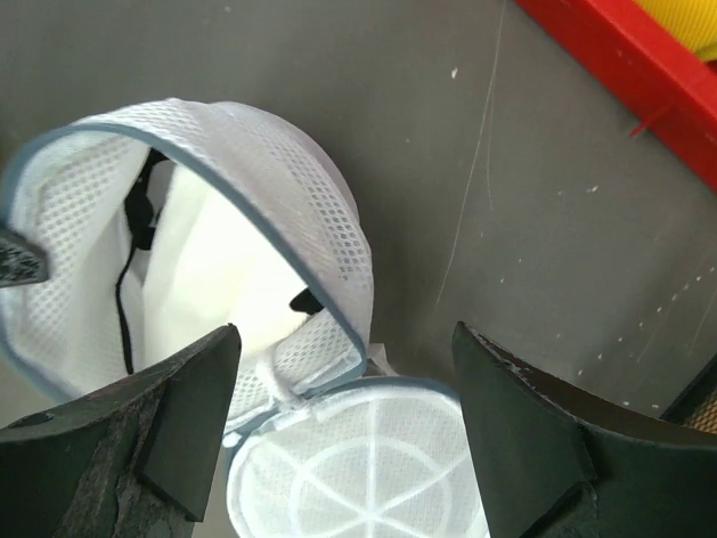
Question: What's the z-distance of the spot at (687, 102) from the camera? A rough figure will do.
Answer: ~8 in

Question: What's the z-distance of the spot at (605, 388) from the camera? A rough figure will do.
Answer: ~10 in

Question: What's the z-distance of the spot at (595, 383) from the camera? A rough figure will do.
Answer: ~10 in

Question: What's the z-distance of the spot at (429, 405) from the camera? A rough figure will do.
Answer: ~9 in

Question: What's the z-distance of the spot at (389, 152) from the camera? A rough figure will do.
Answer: ~12 in

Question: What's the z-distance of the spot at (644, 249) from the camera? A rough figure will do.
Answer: ~10 in

